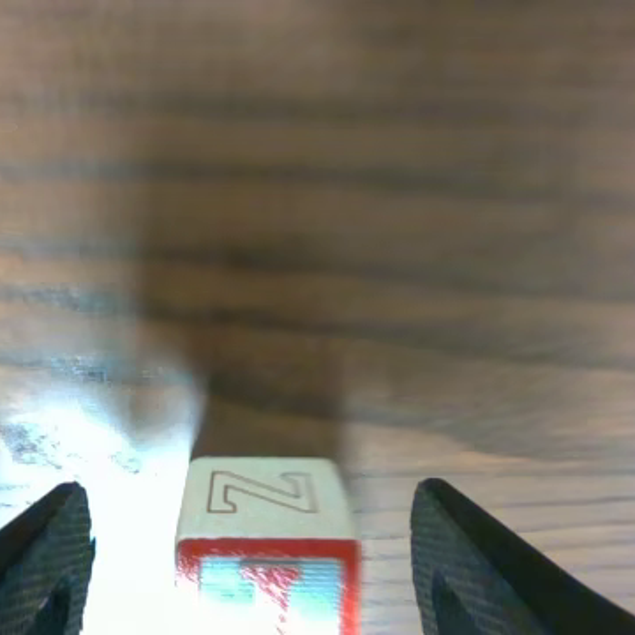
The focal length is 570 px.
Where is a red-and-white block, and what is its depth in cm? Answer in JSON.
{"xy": [270, 552], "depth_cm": 9.0}
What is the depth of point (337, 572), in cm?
9.1
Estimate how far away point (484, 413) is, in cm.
11.9
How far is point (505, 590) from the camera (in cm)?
6.2
